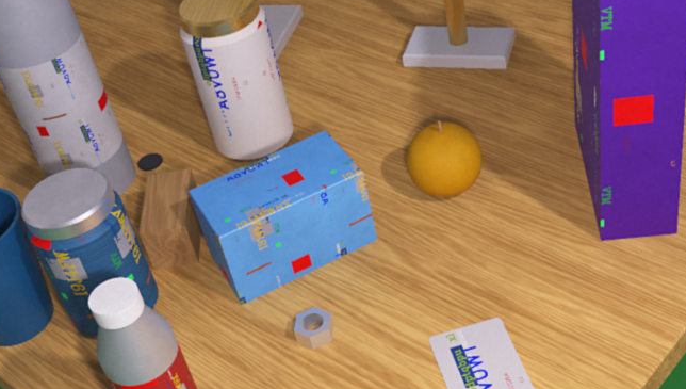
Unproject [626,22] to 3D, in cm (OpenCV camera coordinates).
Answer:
(18.0, -10.9, 63.0)

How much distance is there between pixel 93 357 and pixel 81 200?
0.127 meters

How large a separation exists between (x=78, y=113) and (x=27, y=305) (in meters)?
0.169

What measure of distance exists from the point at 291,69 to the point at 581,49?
344mm

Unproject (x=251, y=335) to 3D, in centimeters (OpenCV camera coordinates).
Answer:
(-6.8, 10.4, 74.4)

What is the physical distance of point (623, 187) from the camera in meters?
0.718

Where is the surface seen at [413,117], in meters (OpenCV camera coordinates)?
(0.065, -0.070, 0.913)

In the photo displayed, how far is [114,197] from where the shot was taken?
0.723 metres

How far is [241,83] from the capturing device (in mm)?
847

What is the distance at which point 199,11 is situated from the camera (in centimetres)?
82.9

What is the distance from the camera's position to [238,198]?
752 mm

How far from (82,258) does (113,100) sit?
0.346 meters

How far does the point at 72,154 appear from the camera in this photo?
85.4cm

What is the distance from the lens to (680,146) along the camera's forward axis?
27.26 inches

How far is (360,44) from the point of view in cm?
102.3

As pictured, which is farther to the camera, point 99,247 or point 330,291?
point 330,291

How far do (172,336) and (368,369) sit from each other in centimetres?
14.8

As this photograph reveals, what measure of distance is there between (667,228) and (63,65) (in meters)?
0.489

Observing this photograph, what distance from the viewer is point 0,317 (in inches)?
29.63
